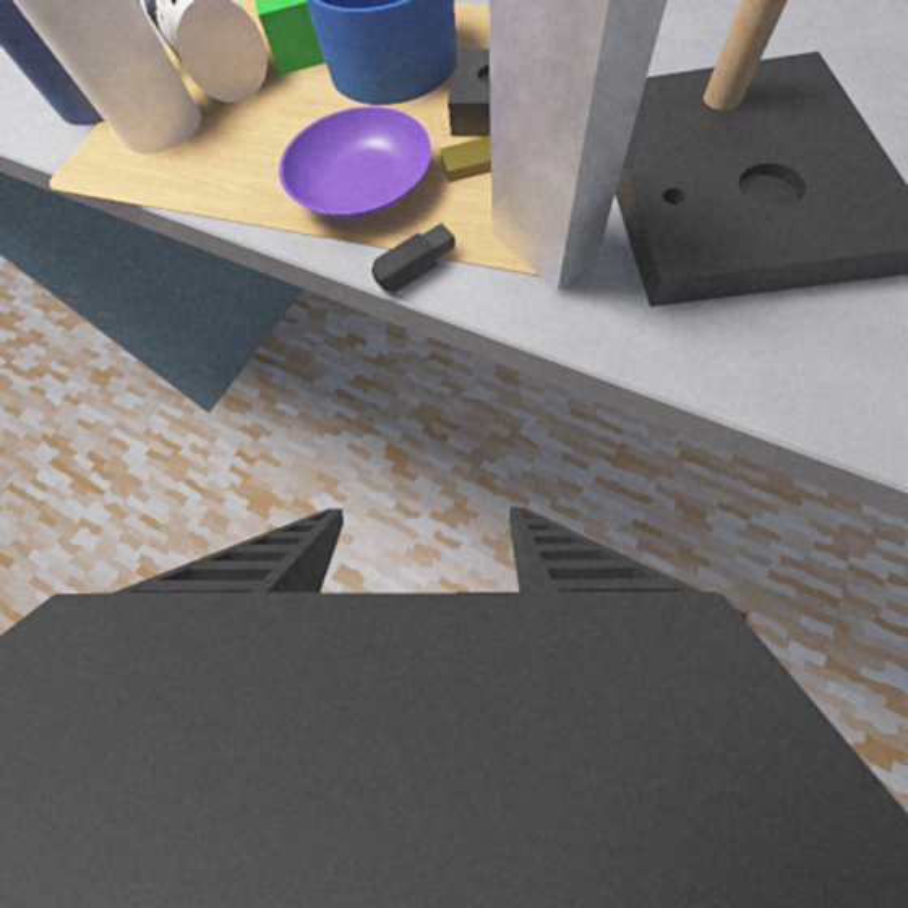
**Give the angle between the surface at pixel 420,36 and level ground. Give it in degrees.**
About 90°

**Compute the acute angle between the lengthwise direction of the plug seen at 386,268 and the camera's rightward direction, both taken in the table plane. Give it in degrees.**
About 36°

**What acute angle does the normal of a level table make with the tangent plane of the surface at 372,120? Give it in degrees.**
About 38°

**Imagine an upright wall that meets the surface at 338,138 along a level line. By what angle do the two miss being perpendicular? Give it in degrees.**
About 41°

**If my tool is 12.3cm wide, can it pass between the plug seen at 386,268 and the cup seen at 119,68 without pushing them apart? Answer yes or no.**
Yes

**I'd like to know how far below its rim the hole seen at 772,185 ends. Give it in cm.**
About 0.8cm

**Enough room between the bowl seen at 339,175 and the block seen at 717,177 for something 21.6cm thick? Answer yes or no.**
No

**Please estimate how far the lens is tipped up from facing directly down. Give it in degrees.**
About 22°

